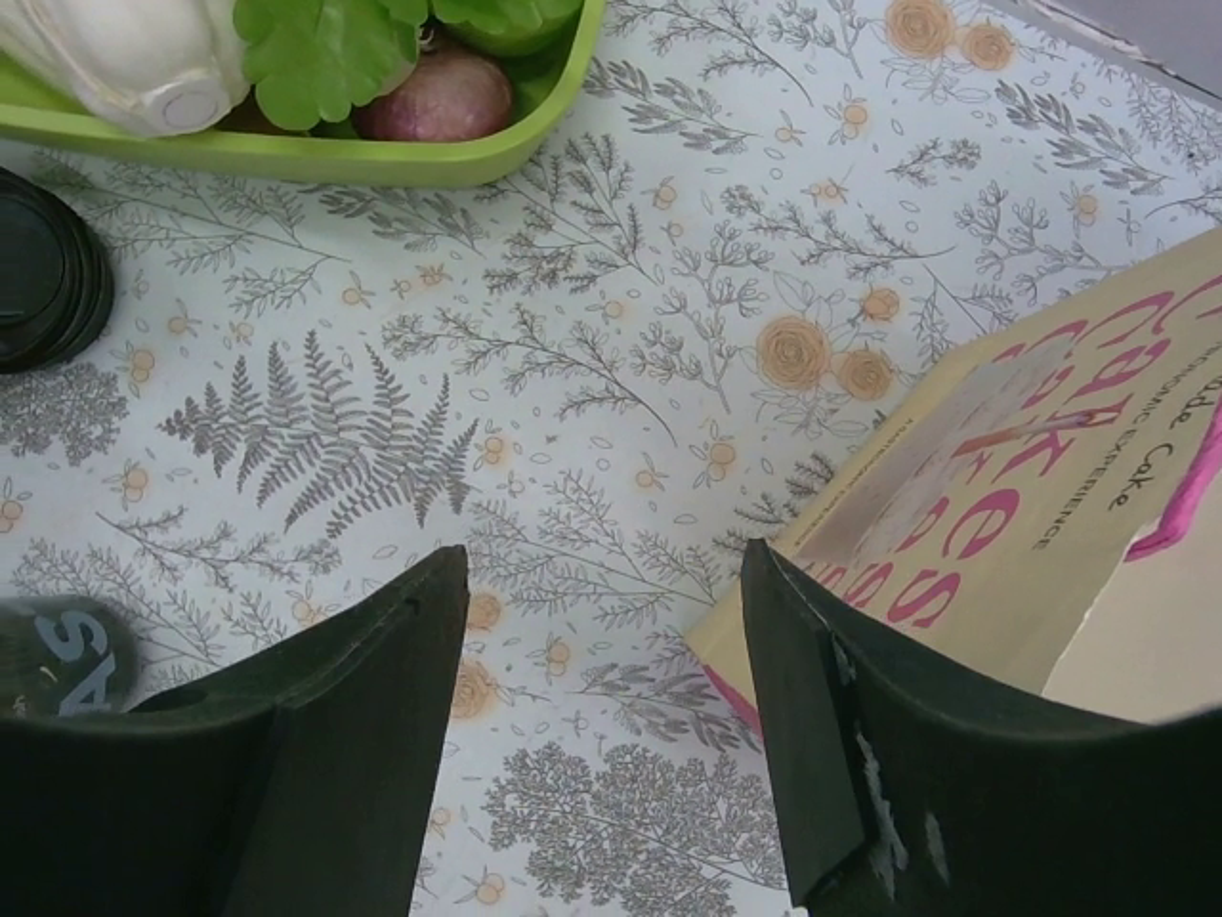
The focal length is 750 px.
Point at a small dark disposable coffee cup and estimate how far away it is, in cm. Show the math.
Location: (58, 281)
Opposite edges: (57, 197), (57, 362)
Apparent span = 362 - 197 = 165 px
Physical span ≈ 7.5 cm
Distance from the camera = focal length · physical span / apparent span = 750 · 7.5 / 165 = 34.1 cm
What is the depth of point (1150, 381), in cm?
17.7
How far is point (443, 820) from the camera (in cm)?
36.6
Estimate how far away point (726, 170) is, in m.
0.40
